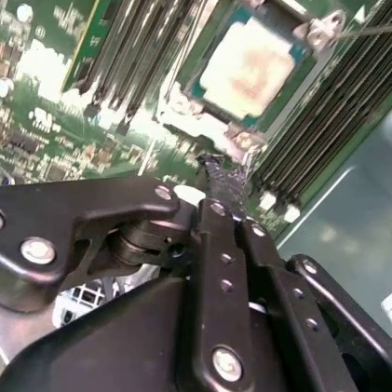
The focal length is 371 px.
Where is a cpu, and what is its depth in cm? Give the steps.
Location: (251, 69)
Opposite edges: (221, 108), (272, 33)
Apparent size = √((272 − 221)² + (108 − 33)²) = 91 px
Actual size ≈ 4.9 cm
Depth = focal length × actual size ÷ apparent size = 371 × 4.9 ÷ 91 = 20.0 cm
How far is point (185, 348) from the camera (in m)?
0.065
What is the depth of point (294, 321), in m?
0.082
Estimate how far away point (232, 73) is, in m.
0.208
